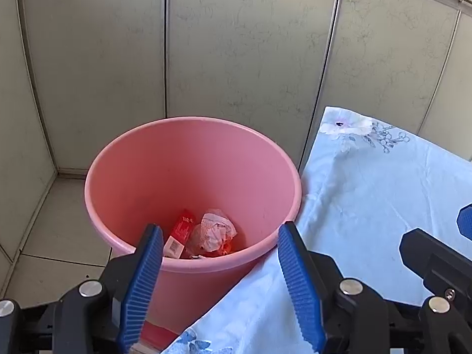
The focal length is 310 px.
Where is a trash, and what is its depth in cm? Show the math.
Location: (211, 236)
Endpoints: (193, 230), (231, 241)
Apparent span = √((231 - 193)² + (241 - 230)²) = 40 px
Physical span ≈ 5.7 cm
Depth = focal length · physical span / apparent span = 310 · 5.7 / 40 = 44.2 cm
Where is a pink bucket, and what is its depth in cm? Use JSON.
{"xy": [197, 164], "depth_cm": 42.3}
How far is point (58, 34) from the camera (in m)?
0.633
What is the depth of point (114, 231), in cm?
32.7
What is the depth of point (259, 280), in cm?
22.5
